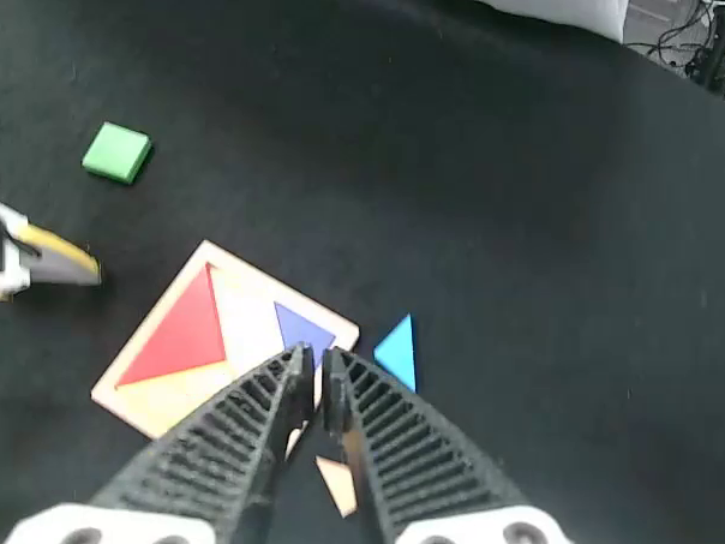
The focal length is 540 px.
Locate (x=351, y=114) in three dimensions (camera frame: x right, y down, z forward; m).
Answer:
(-0.008, -0.114, 0.395)

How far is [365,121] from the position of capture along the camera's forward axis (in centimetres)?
39.4

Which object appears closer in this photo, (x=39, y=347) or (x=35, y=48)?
(x=39, y=347)

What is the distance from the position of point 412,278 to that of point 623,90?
0.702 ft

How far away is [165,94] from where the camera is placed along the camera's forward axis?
397 millimetres

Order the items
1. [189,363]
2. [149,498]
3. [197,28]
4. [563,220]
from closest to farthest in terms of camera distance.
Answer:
[149,498] < [189,363] < [563,220] < [197,28]

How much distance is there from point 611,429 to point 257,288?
236 mm

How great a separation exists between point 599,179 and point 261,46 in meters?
0.265

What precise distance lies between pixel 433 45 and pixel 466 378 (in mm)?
249

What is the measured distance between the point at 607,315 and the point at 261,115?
274mm

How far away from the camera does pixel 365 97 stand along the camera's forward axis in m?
0.400

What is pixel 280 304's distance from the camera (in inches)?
13.69

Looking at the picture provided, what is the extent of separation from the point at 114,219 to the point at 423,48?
0.838 ft

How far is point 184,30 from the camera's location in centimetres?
41.3

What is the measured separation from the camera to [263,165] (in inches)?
15.04

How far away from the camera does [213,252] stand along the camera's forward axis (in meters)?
0.360

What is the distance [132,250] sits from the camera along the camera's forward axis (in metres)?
0.361

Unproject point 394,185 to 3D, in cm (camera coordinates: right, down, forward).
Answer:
(2.2, -6.0, 38.0)

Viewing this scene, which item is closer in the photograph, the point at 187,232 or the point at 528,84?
the point at 187,232

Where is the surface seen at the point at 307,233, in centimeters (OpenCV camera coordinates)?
(-3.7, -2.6, 36.8)

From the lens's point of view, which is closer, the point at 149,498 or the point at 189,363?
the point at 149,498

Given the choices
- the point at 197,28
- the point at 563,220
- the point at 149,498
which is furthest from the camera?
the point at 197,28

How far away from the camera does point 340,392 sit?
4.61 inches
